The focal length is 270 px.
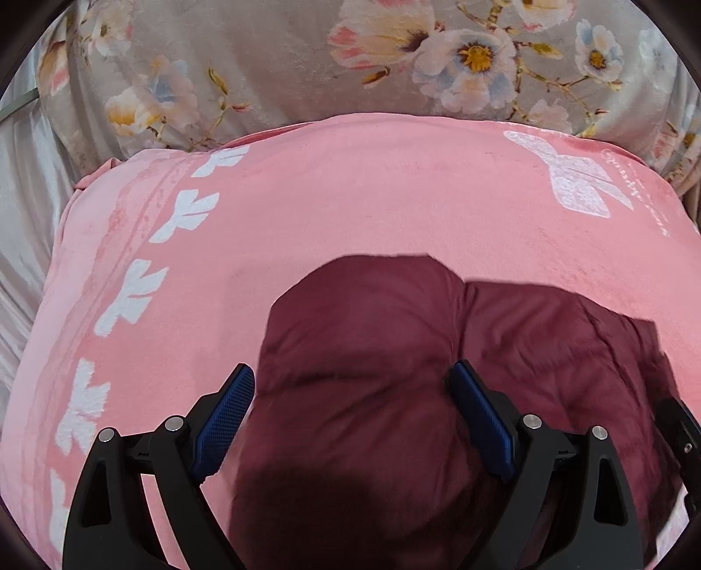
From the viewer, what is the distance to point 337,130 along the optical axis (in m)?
0.39

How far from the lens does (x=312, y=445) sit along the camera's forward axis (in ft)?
0.29

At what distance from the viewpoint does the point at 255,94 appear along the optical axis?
1.243 ft

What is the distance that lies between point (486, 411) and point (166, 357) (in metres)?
0.23

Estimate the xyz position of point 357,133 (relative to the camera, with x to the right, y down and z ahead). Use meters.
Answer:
(0.010, -0.256, 0.378)

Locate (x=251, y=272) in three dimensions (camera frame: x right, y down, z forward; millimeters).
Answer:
(-94, -21, 242)

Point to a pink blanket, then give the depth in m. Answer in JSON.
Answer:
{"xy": [350, 188], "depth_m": 0.309}

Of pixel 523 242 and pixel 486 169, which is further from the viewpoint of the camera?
pixel 486 169

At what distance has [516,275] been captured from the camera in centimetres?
20.1

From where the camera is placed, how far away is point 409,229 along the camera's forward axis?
0.26m

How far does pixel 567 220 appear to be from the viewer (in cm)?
23.9

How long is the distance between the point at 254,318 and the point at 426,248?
161mm

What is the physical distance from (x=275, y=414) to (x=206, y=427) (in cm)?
3.6

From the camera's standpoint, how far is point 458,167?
1.009ft

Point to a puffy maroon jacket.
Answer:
(363, 333)

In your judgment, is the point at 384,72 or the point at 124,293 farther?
the point at 384,72

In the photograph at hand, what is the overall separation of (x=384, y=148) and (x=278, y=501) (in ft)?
1.31

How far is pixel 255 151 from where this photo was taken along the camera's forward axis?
405 mm

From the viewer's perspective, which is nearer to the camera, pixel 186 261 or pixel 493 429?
pixel 493 429
